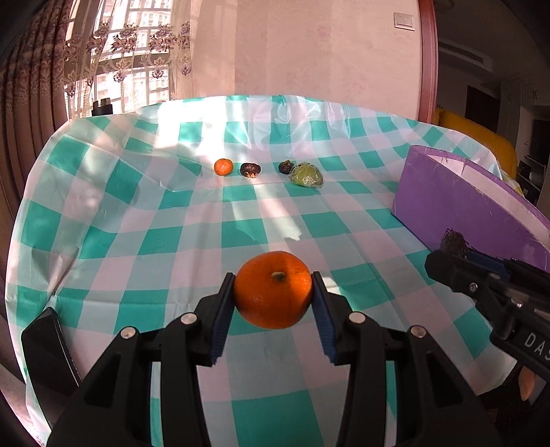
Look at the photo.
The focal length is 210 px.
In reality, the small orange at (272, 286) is 39 mm wide.
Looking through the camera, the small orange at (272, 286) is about 97 mm away.
